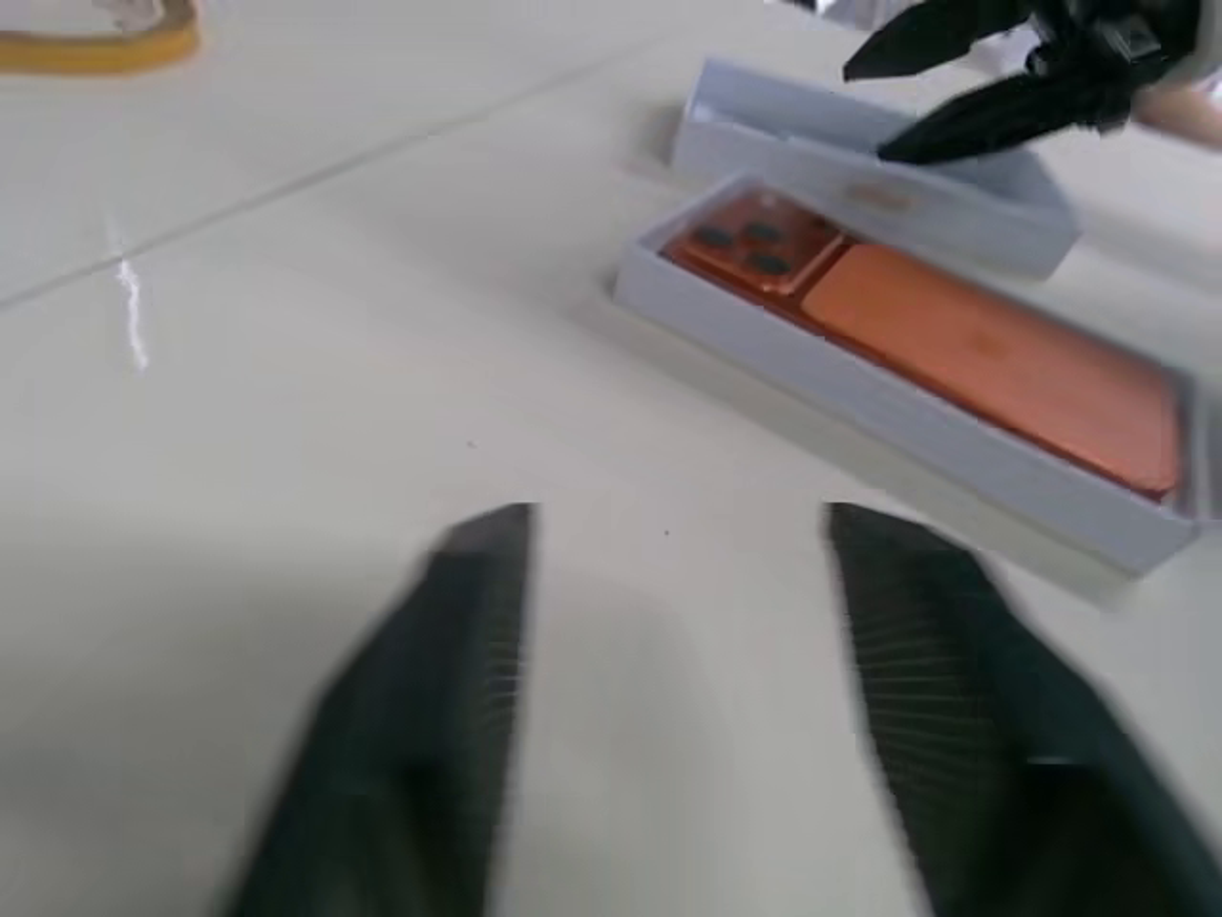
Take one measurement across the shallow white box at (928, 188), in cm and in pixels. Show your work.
Physical size: about 17.0 cm
Edges: (684, 115), (1079, 234)
Size in the image = sqrt((1079 - 684)^2 + (234 - 115)^2) = 413 px
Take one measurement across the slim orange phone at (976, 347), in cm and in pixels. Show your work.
Physical size: about 11.2 cm
Edges: (825, 275), (1178, 445)
Size in the image = sqrt((1178 - 825)^2 + (445 - 275)^2) = 392 px
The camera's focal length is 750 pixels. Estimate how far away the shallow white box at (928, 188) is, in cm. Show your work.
Depth = focal length * physical size / size in the image = 750 * 17.0 / 413 = 30.9 cm
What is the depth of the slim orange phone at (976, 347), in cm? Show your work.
Depth = focal length * physical size / size in the image = 750 * 11.2 / 392 = 21.4 cm
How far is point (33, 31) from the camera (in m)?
0.292
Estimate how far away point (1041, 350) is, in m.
0.237
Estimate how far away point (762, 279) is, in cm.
22.7
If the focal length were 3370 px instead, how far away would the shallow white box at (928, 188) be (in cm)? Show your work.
Depth = focal length * physical size / size in the image = 3370 * 17.0 / 413 = 138.7 cm
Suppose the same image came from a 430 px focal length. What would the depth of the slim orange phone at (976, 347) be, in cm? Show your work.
Depth = focal length * physical size / size in the image = 430 * 11.2 / 392 = 12.3 cm
